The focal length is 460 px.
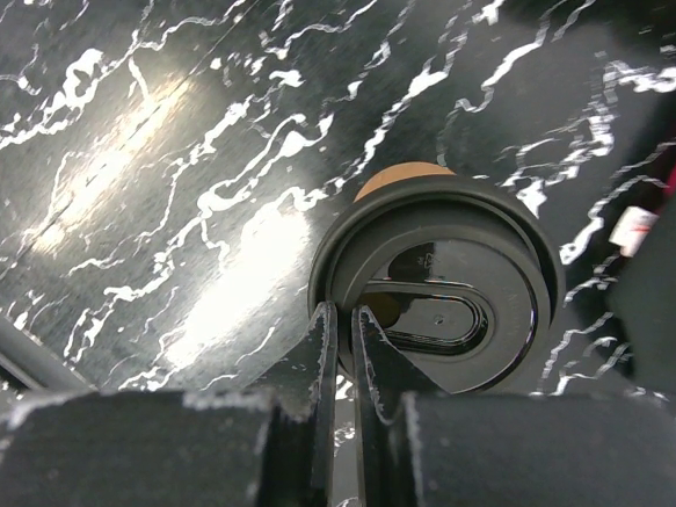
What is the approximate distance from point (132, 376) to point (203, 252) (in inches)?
4.70

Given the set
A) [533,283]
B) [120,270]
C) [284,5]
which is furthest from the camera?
[120,270]

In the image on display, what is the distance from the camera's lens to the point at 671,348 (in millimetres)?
327

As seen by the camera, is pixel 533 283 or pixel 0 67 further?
pixel 0 67

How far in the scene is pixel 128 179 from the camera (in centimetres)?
34.7

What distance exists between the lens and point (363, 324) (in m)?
0.122

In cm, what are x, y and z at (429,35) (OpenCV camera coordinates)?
(6.8, -16.3, 33.5)

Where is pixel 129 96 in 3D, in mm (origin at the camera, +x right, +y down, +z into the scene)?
(-154, -116, 338)

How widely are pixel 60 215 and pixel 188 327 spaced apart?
0.424 feet

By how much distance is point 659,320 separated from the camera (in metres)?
0.324

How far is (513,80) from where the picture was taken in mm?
341

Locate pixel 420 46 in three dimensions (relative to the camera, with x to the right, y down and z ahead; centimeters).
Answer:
(6.2, -15.4, 33.6)

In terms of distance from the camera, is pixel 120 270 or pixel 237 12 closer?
pixel 237 12

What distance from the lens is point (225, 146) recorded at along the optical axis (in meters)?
0.345

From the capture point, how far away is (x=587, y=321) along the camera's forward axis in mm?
372

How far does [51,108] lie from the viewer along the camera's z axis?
33.8 cm

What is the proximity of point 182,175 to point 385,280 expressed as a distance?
0.828 feet

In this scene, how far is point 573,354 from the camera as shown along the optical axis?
1.236ft

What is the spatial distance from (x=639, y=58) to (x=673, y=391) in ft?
0.871

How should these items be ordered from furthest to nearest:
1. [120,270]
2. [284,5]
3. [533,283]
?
[120,270] > [284,5] > [533,283]

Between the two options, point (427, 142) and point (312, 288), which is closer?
point (312, 288)

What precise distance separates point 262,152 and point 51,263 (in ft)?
0.611

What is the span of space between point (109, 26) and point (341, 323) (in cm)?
31.0
